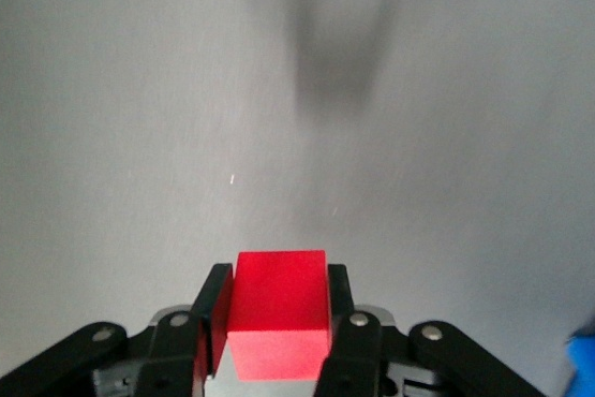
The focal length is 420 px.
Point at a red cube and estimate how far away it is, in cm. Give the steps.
Pixel: (279, 313)
Endpoints: (277, 252), (280, 380)
Apparent size = sqrt((280 - 277)^2 + (380 - 252)^2) = 128 px
Physical size: about 4.3 cm
Depth = focal length * physical size / apparent size = 420 * 4.3 / 128 = 14.1 cm
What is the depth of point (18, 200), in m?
0.26
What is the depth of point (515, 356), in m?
0.34
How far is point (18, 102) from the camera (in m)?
0.23
